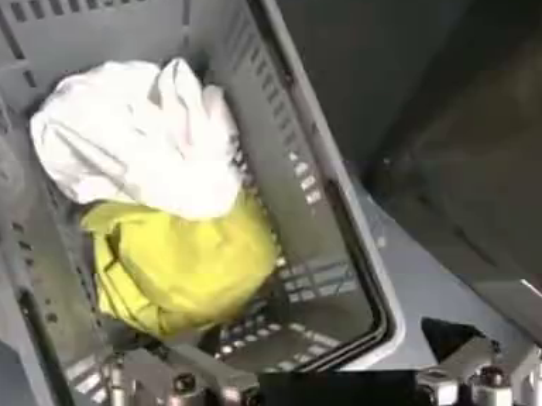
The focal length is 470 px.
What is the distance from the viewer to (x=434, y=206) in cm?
58.4

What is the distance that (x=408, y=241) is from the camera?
668 millimetres

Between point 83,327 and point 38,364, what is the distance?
0.187 metres

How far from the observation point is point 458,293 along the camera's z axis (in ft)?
2.188

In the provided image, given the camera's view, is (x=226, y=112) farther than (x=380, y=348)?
Yes

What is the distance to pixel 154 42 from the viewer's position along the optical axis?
21.72 inches

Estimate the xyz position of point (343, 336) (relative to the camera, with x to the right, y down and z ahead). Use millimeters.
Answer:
(70, 128, 439)

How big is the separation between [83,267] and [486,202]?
1.532 feet

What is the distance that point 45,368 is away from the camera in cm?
32.8

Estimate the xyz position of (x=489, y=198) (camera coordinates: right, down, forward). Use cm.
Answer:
(24.6, -0.6, 50.8)

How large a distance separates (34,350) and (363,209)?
459 millimetres

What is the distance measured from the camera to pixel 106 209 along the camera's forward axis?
0.522 meters

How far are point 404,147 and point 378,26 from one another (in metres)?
0.261

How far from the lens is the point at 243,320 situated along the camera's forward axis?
577 mm

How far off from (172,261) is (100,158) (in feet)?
0.438

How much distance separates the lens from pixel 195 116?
1.786 feet

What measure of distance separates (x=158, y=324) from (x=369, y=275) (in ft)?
0.812

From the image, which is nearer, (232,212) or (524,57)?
(524,57)

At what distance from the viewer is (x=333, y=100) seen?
0.697 metres

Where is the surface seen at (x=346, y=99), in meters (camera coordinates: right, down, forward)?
(0.115, -0.156, 0.703)
